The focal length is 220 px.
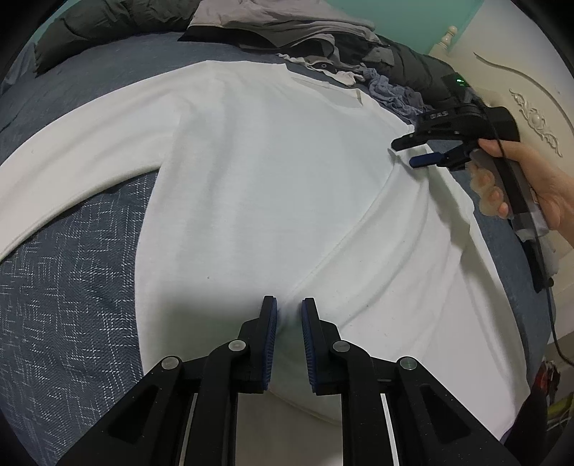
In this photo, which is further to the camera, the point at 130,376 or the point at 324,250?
the point at 324,250

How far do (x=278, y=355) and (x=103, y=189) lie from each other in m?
0.157

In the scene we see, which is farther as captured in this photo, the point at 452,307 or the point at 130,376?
the point at 452,307

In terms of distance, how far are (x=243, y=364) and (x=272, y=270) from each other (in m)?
0.067

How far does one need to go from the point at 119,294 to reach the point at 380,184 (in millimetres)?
239

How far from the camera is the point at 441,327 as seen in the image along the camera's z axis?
0.529 ft

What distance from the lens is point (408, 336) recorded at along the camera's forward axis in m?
0.141

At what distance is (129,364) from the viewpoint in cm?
7.7

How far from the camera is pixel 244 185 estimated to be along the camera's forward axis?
149 mm

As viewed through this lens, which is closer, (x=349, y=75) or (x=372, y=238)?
(x=372, y=238)

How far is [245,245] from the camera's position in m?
0.130

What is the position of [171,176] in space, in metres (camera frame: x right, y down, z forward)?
(-0.078, -0.046, 0.129)

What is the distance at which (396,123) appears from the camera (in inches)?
14.26

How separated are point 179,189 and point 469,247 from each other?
365 millimetres

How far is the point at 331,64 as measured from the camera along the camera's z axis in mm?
401

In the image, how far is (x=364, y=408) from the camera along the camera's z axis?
0.044m

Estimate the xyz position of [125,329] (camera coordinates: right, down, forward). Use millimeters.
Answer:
(-83, 44, 84)

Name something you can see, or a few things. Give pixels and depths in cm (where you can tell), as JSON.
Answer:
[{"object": "cream carved headboard", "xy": [520, 89]}, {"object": "blue-grey bedspread", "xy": [72, 286]}, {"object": "cable", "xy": [555, 337]}, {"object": "white T-shirt", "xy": [258, 186], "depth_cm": 15.3}]
